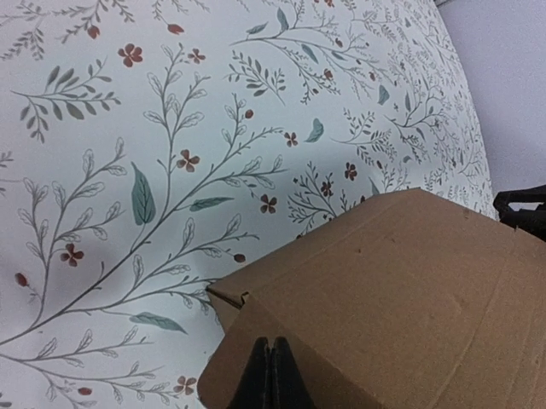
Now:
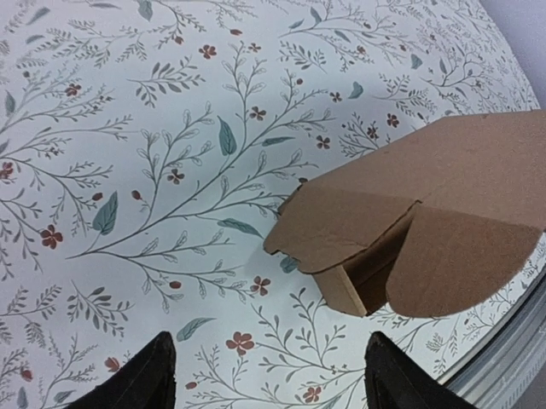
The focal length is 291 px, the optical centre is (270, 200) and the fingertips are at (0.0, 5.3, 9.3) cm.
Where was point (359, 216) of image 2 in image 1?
out of view
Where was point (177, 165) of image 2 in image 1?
[73, 238]
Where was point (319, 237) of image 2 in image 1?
out of view
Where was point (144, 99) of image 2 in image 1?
[31, 126]
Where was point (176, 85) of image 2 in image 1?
[77, 107]
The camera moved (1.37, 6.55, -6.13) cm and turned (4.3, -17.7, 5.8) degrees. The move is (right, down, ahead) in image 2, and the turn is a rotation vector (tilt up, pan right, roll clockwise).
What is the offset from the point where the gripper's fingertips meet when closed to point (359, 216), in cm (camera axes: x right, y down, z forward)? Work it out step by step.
Match in image 1: out of view, so can't triangulate
Estimated depth: about 11.9 cm
Right of the camera: about 3.8 cm
Down from the camera: about 0.7 cm
From the fingertips = (right, down, depth) - fingertips = (3.8, 0.7, 11.9) - (0.0, 5.3, 9.3) = (3.8, -4.6, 2.6) cm
Between the fingers? no
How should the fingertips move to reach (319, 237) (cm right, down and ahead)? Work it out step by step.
Match in image 1: out of view, so can't triangulate
Estimated depth: about 12.9 cm
Right of the camera = (x - centre x) * depth / focal length = (319 - 270) * 12.9 / 291 = 2.2 cm
Down from the camera = (y - centre y) * depth / focal length = (237 - 200) * 12.9 / 291 = 1.6 cm
From the fingertips = (right, down, depth) - fingertips = (2.2, 1.6, 12.9) - (0.0, 5.3, 9.3) = (2.2, -3.7, 3.6) cm
Between the fingers? no
